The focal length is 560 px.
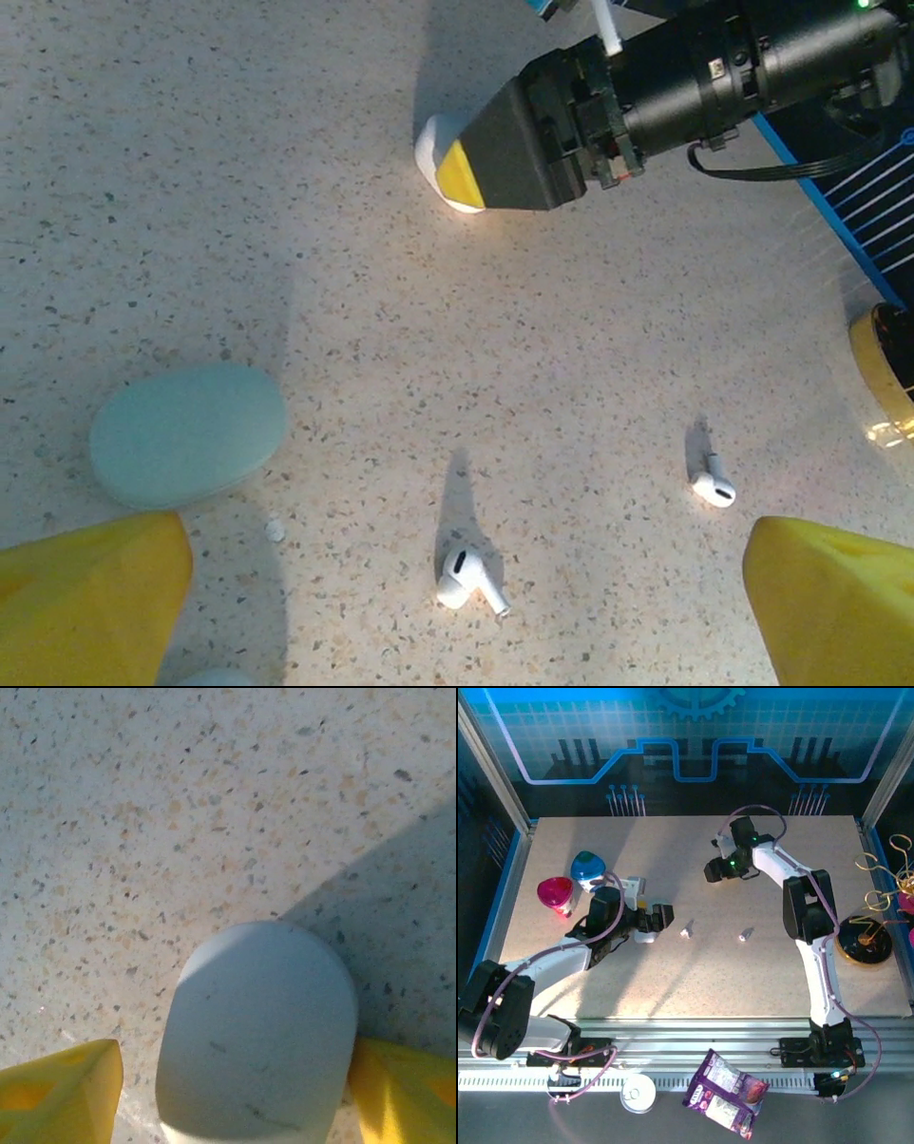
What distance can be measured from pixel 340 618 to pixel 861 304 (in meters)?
0.57

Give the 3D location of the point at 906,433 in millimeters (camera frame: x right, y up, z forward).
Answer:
(365, -74, 447)

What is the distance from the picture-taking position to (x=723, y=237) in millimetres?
468

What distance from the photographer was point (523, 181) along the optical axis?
0.844 feet

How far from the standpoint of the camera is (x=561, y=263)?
0.35 meters

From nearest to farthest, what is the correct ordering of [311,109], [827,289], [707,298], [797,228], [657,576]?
[657,576] < [311,109] < [707,298] < [827,289] < [797,228]

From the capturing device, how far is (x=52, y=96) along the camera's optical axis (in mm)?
239

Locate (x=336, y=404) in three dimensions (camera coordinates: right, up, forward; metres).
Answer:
(-0.050, -0.026, 0.232)

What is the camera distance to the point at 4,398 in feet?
0.59

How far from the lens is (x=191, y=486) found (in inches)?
6.76

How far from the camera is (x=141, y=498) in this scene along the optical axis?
6.50 inches

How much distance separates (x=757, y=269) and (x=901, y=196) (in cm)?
28.4

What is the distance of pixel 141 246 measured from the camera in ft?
0.74

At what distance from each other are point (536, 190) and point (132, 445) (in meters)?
0.19

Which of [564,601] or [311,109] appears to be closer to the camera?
[564,601]

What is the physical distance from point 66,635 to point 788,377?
45.1 centimetres

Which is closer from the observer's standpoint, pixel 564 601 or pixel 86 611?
pixel 86 611

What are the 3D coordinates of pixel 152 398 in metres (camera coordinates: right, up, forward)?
(-0.097, -0.018, 0.176)

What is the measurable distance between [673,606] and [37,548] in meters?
0.27

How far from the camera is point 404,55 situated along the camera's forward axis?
1.244 feet

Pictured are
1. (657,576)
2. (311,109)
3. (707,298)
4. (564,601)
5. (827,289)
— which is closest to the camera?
(564,601)

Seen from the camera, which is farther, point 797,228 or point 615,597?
point 797,228

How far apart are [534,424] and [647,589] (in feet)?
0.30
